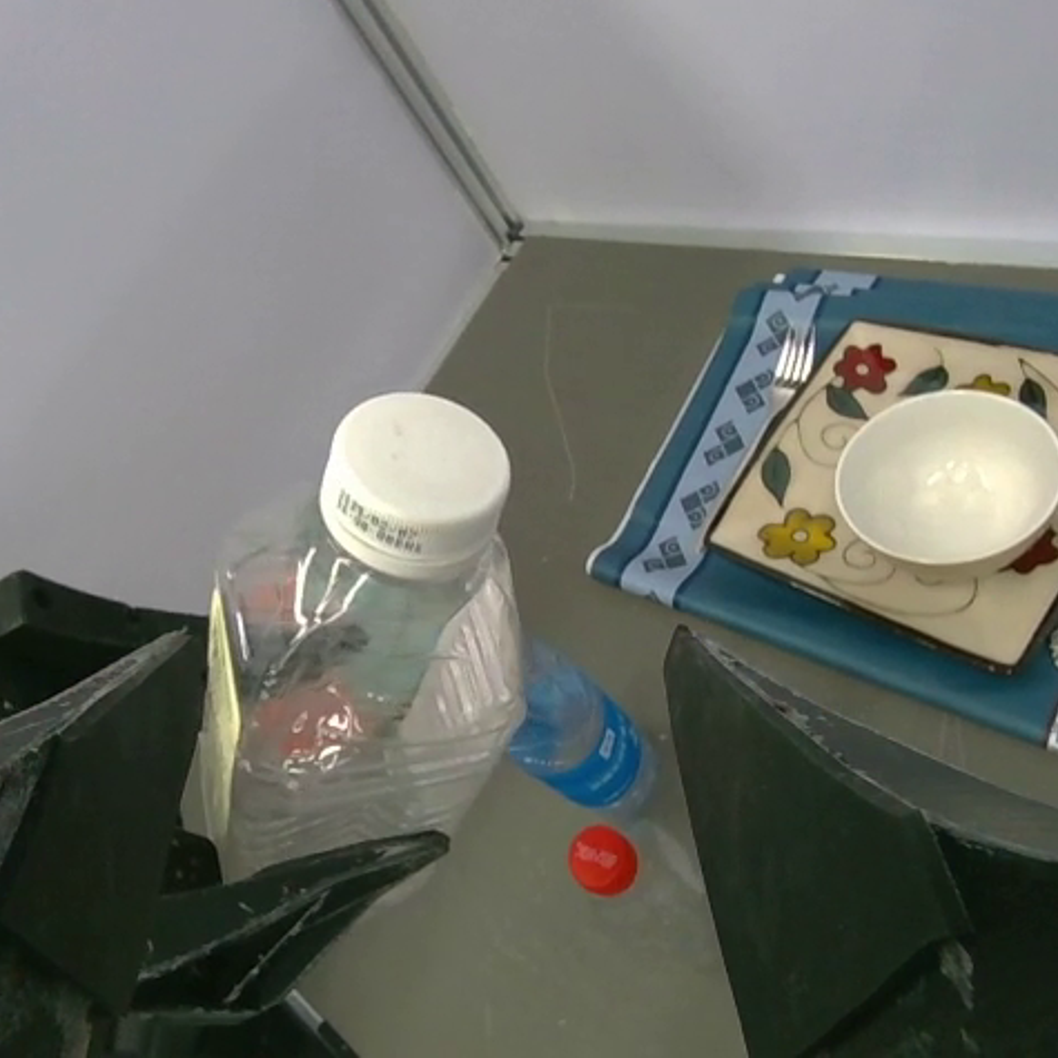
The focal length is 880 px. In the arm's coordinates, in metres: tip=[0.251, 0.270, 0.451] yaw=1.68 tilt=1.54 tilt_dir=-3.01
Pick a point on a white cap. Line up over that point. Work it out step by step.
White cap: at (415, 488)
Where the gripper would land: (861, 1016)
Gap right in the picture ≈ -0.008 m
Gap up in the picture ≈ 0.041 m
Picture right, in the arm's axes = (cos(yaw), sin(yaw)) = (cos(1.68), sin(1.68)) = (-0.109, 0.994)
Picture up, in the arm's axes = (-sin(yaw), cos(yaw)) = (-0.994, -0.109)
Move = gap right · picture right + gap up · picture up = -0.008 · (-0.109, 0.994) + 0.041 · (-0.994, -0.109) = (-0.040, -0.012) m
Goal = tip + move = (0.251, 0.270) + (-0.040, -0.012) = (0.211, 0.258) m
Length of the move = √((-0.040)² + (-0.012)²) = 0.042 m
Already lined up (within 0.02 m)? 0.042 ≥ 0.02, so no
